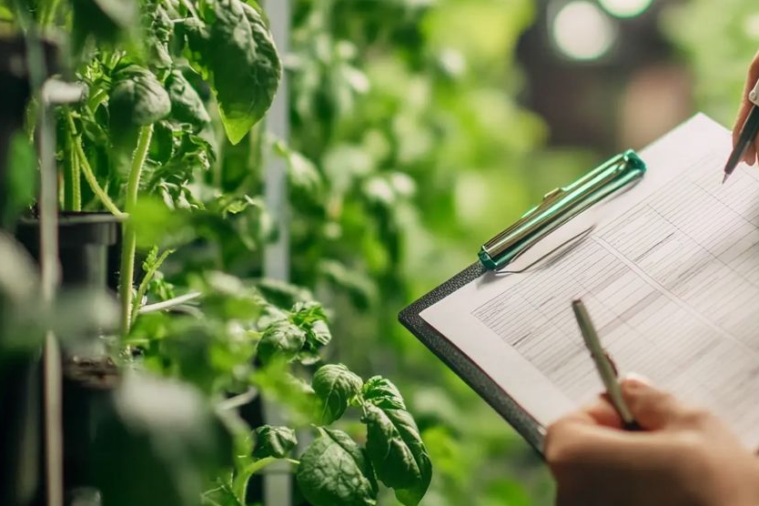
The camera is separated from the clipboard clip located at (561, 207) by 73.0 centimetres.
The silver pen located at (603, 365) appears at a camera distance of 60.5 centimetres.
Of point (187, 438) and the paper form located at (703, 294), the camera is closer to point (187, 438).
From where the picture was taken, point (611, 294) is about 67.5 centimetres away.
